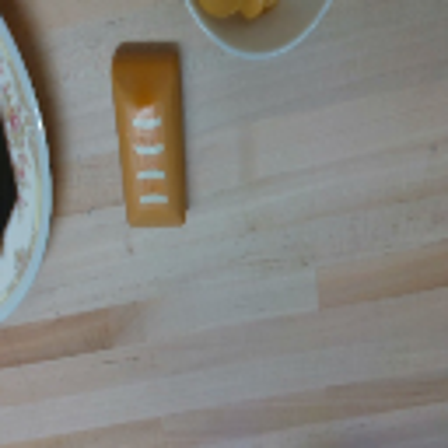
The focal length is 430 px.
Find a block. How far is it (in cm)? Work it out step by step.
Pixel: (148, 134)
Opposite edges: (119, 136), (182, 133)
Size in pixels = sqrt((182 - 119)^2 + (136 - 133)^2) = 63 px
Physical size ≈ 4.6 cm
Depth = focal length * physical size / size in pixels = 430 * 4.6 / 63 = 31.4 cm
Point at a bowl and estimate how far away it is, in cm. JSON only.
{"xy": [264, 29], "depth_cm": 27.7}
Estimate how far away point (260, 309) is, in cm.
39.8
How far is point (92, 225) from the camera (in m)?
0.37
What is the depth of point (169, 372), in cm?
42.3
